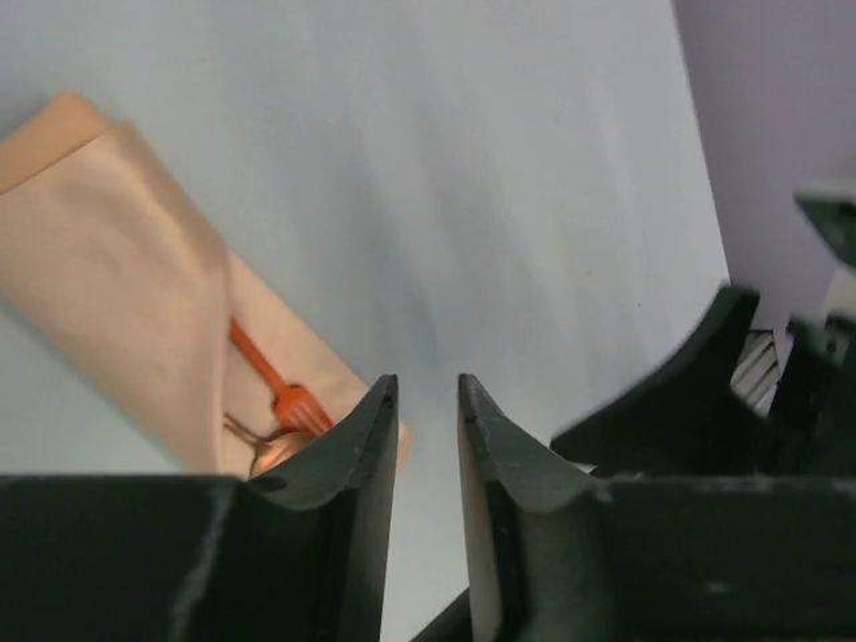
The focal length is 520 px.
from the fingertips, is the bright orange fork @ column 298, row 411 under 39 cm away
yep
